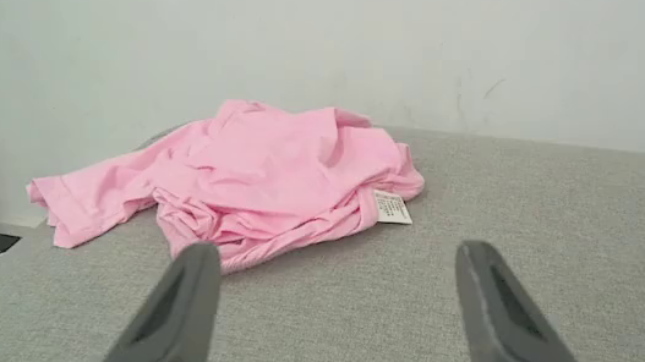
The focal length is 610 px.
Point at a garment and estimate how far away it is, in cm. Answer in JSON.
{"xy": [262, 176], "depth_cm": 40.3}
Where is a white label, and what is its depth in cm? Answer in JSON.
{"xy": [393, 207], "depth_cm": 39.6}
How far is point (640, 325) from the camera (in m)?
0.30
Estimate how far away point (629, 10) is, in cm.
59.9
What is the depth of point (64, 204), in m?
0.45
